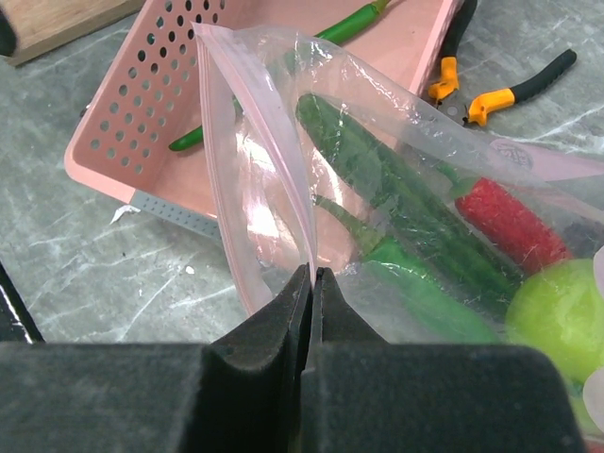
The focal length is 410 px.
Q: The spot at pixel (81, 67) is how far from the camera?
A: 41.9cm
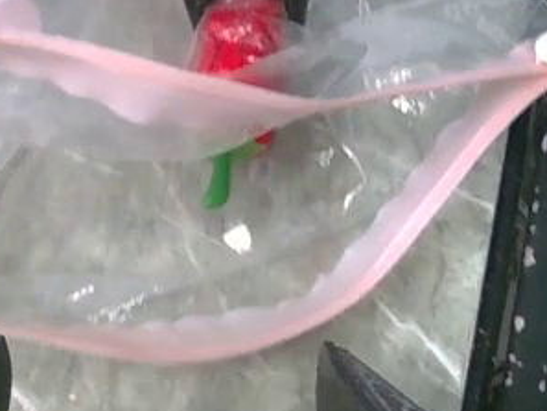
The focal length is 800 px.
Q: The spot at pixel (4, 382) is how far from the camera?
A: 13.8cm
